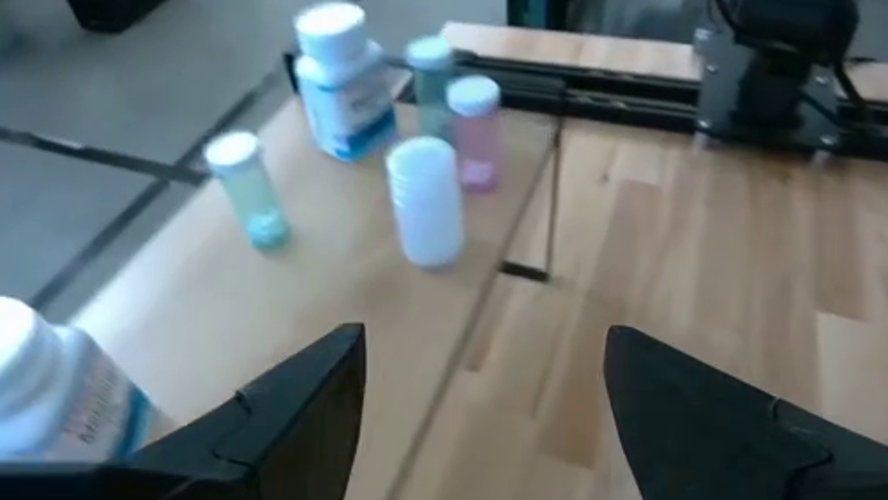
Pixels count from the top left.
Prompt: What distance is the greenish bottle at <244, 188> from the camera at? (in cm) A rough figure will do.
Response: Roughly 29 centimeters.

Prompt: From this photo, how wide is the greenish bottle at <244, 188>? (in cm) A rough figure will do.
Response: 2 centimeters

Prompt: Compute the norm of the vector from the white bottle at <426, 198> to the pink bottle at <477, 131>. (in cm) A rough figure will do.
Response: Best guess: 6 centimeters.

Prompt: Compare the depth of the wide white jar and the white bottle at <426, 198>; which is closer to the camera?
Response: Going with the white bottle.

